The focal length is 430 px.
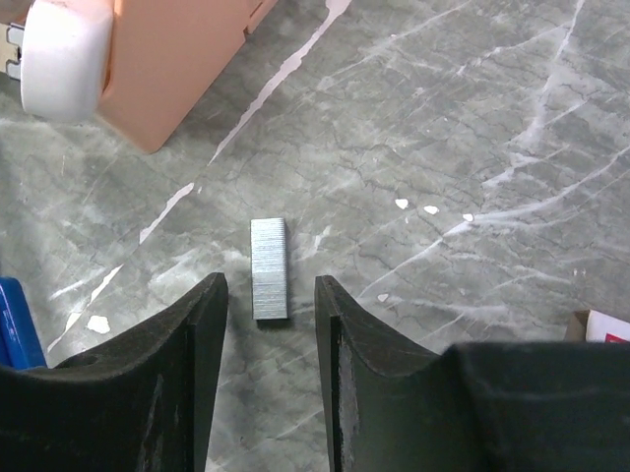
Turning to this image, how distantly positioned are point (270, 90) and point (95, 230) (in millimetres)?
89

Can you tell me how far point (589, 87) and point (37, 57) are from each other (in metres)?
0.184

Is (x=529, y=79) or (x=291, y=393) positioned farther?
(x=529, y=79)

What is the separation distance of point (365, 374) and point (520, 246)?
114 millimetres

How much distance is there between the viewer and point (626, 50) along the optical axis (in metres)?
0.170

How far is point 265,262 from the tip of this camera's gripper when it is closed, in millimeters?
12

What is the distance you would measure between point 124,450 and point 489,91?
16.8 cm

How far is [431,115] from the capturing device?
0.167m

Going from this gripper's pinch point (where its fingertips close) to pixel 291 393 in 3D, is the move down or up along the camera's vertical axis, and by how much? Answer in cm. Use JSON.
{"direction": "down", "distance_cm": 3.7}

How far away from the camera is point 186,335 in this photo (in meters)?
0.098

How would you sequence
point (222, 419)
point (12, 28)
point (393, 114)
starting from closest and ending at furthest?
point (12, 28) < point (222, 419) < point (393, 114)

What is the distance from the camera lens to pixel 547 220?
0.158 m

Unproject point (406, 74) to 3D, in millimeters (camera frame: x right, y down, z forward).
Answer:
(36, -64, 171)

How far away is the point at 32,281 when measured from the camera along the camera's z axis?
0.158 m

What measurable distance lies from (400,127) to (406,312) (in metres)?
0.070

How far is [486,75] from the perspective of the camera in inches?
6.68

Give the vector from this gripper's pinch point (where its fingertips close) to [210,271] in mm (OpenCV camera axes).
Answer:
(-23, -5, 9)

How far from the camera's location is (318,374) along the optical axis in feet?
0.489

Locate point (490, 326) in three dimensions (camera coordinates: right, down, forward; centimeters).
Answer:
(6.0, 3.1, 15.1)

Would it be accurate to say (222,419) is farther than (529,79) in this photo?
No

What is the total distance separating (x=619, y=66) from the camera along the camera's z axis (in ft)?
0.554

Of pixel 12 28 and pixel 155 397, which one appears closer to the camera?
pixel 155 397

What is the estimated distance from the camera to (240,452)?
145 millimetres

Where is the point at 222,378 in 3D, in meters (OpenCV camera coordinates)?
(-0.033, 0.050, 0.150)

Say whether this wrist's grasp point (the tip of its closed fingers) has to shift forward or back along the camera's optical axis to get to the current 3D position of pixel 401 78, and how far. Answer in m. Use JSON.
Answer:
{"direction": "forward", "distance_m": 0.022}

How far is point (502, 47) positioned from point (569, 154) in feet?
0.162

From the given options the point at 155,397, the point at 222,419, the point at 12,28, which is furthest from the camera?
the point at 222,419
